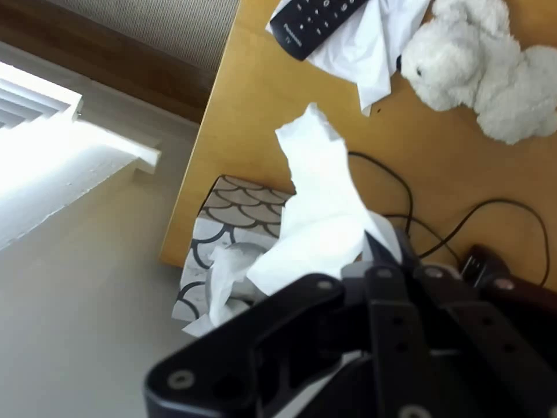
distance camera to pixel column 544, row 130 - 17.4 in
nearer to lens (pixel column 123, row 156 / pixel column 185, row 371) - pixel column 185, row 371
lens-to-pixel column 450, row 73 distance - 15.3 in
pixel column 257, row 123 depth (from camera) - 18.9 in
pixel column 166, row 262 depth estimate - 21.6 in
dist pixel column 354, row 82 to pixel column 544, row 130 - 8.3 in
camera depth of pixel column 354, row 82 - 18.1 in
